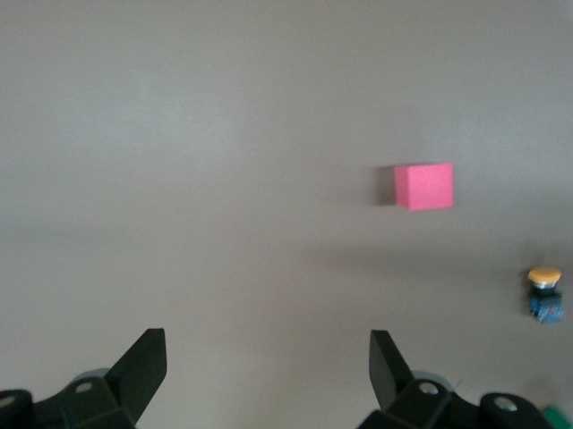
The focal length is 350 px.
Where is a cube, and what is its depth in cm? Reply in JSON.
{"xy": [424, 185], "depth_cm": 46.3}
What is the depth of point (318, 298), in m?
0.56
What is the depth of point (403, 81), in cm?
49.6
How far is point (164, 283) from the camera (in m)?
0.55
